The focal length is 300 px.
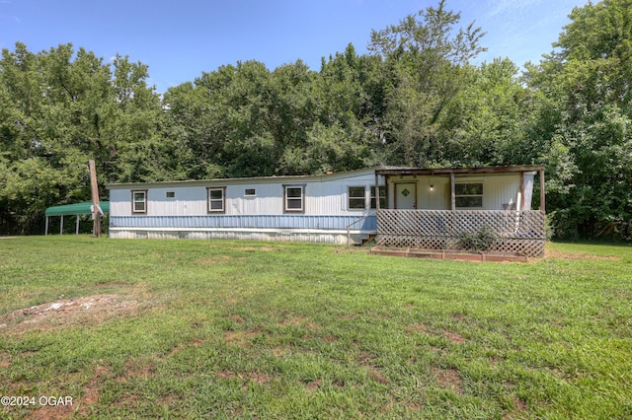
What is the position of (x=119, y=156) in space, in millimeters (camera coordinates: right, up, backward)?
(-13775, 3782, -21172)

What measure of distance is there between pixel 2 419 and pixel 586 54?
67.6ft

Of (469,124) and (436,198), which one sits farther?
(469,124)

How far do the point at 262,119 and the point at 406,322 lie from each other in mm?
18211

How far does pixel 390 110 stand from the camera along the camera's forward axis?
1745cm

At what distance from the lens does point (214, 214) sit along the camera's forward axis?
13.8 metres

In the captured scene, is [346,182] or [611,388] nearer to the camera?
[611,388]

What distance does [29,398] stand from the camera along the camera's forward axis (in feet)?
7.64

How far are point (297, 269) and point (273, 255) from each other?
215 cm

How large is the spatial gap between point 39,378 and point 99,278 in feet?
12.5

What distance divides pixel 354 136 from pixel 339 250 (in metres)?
9.36

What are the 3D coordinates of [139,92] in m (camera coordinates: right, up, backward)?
(-14.65, 9.81, -25.05)

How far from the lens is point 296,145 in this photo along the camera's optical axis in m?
19.9

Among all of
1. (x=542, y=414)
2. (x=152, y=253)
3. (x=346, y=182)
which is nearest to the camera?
(x=542, y=414)

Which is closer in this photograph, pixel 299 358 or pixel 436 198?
pixel 299 358

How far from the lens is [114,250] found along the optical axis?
981 centimetres

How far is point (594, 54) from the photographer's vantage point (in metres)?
14.5

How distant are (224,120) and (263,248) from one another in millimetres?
13564

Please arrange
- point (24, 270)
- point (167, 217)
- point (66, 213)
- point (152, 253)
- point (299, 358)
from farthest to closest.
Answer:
point (66, 213) > point (167, 217) > point (152, 253) > point (24, 270) > point (299, 358)

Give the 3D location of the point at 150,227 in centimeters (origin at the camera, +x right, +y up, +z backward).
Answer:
(-805, -84, -1466)

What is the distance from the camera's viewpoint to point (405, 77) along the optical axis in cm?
1672

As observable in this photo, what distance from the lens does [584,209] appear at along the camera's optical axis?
12383mm

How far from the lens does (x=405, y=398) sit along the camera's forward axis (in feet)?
7.32
